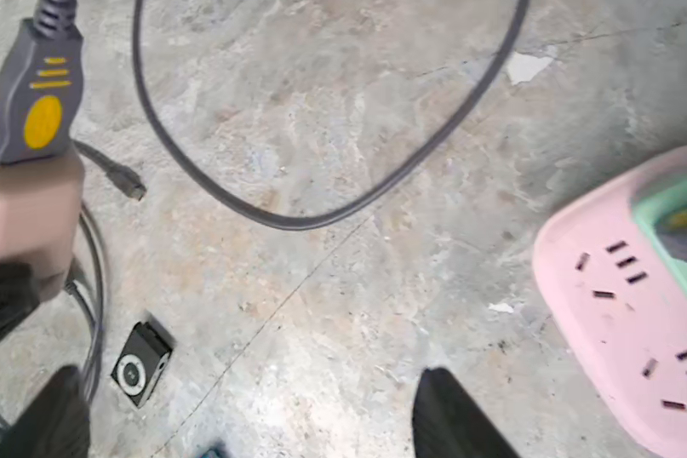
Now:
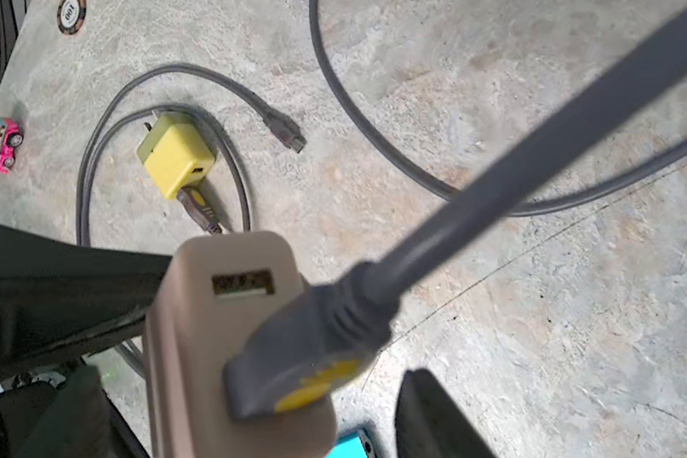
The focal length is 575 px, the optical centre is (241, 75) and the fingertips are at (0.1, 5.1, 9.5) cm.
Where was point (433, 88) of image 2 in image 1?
[244, 124]
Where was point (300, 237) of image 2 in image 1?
[147, 280]
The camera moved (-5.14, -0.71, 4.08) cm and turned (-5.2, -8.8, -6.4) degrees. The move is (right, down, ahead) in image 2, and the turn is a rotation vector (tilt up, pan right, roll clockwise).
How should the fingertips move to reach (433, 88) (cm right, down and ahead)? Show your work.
In image 1: (244, 124)
Lens distortion: small
Without the rotation = (244, 124) rotated by (5.2, 8.8, 6.4) degrees = (330, 77)
Disparity in x = 330 - 433 = -103 px
Pixels from centre = 330 - 241 = 89 px
Depth = (focal length * move right - pixels from centre * move ahead) / disparity = (575 * (-5.14) - 89 * 4.08) / (-103) = (-2955.5 - 363.12) / (-103) = -3318.62 / (-103) = 32.2 cm
Right of the camera = (x - centre x) * depth / focal length = (433 - 241) * 32.2 / 575 = 10.8 cm
Down from the camera = (y - centre y) * depth / focal length = (88 - 75) * 32.2 / 575 = 0.7 cm
From the fingertips = (right, down, depth) - fingertips = (10.8, 0.7, 32.2) - (0.1, 5.1, 9.5) = (10.7, -4.4, 22.7) cm
Would closing now pinch that exact spot? no
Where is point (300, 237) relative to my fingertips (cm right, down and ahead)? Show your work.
In image 1: (147, 280)
Lens distortion: small
Without the rotation = (147, 280) rotated by (5.2, 8.8, 6.4) degrees = (219, 214)
Disparity in x = 219 - 300 = -81 px
Pixels from centre = 219 - 241 = -22 px
Depth = (focal length * move right - pixels from centre * move ahead) / disparity = (575 * (-5.14) - (-22) * 4.08) / (-81) = (-2955.5 - (-89.76)) / (-81) = -2865.74 / (-81) = 35.4 cm
Right of the camera ~ 3.6 cm
Down from the camera ~ 9.3 cm
From the fingertips = (right, down, depth) - fingertips = (3.6, 9.3, 35.4) - (0.1, 5.1, 9.5) = (3.5, 4.2, 25.9) cm
Would closing now pinch that exact spot? no
